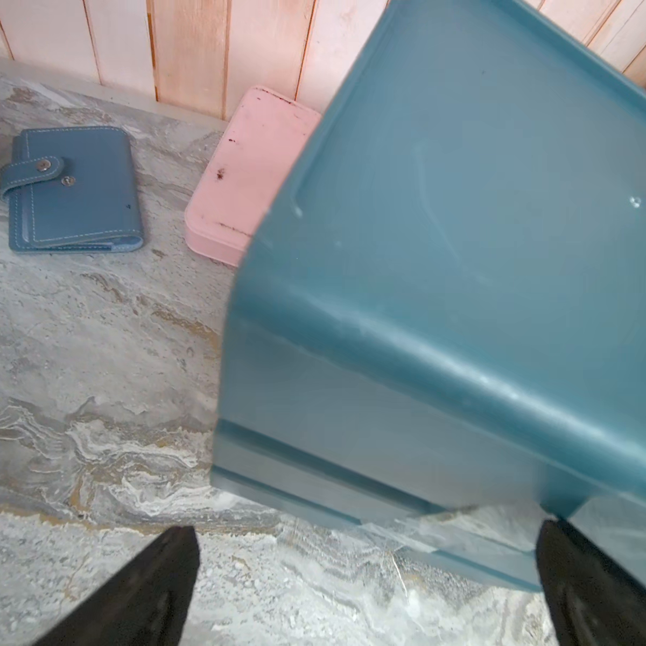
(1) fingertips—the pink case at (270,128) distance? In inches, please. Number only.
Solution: 14.1
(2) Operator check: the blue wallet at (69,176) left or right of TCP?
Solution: left
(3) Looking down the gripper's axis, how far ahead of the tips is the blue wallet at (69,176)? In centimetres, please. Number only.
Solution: 22.7
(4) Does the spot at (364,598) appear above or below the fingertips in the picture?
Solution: below
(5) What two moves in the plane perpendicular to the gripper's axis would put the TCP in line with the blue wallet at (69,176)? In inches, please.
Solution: 8.7 left; 2.4 up
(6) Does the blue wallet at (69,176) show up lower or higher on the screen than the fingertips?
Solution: higher
